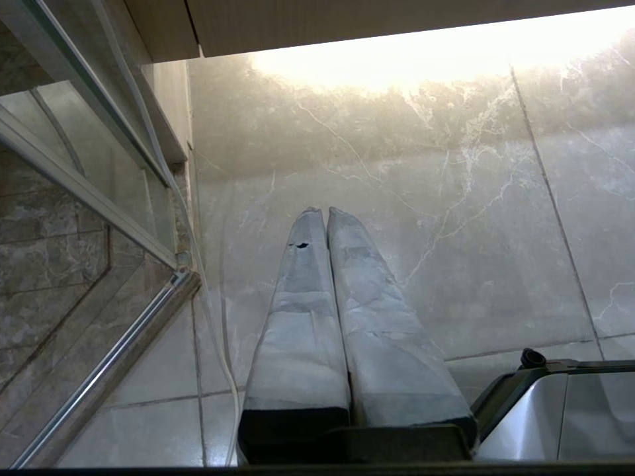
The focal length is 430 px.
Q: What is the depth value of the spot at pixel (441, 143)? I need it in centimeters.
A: 72.6 cm
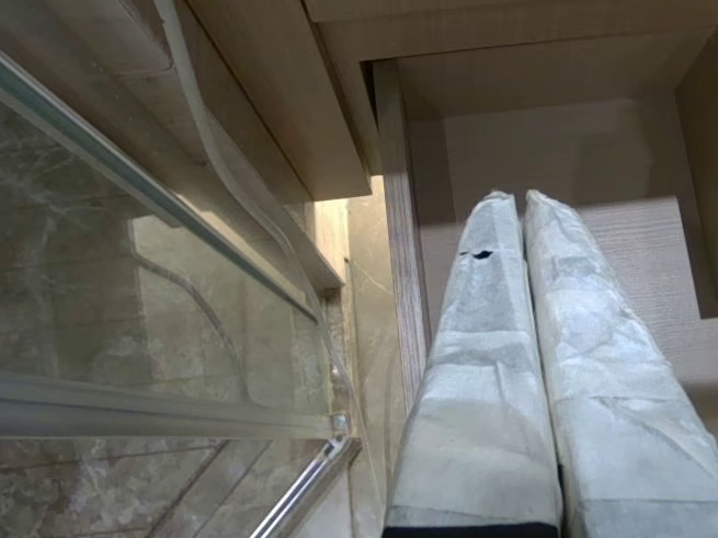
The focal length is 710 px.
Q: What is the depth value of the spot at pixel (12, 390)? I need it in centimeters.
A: 25.4 cm
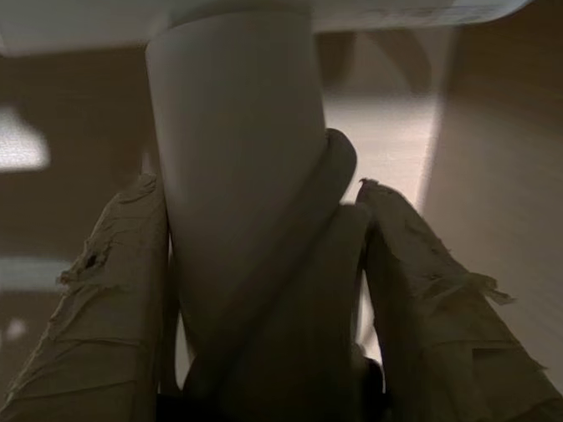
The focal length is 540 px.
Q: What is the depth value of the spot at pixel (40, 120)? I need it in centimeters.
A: 14.5 cm
